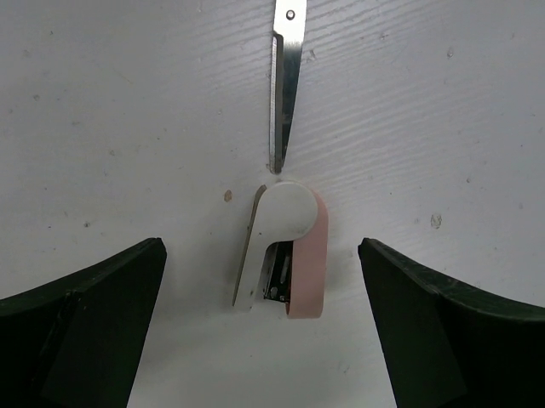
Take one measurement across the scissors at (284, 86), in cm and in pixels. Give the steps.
Physical span ≈ 1.2 cm
Opposite edges: (271, 85), (297, 87)
Span in pixels = √((297 − 271)² + (87 − 85)²) = 26 px
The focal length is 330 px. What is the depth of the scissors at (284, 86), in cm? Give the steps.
Distance from the camera = focal length × physical span / span in pixels = 330 × 1.2 / 26 = 15.2 cm
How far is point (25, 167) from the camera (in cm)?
15.6
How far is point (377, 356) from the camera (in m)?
0.181
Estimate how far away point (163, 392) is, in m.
0.177
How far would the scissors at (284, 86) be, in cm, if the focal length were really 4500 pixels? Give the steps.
Distance from the camera = focal length × physical span / span in pixels = 4500 × 1.2 / 26 = 207.7 cm
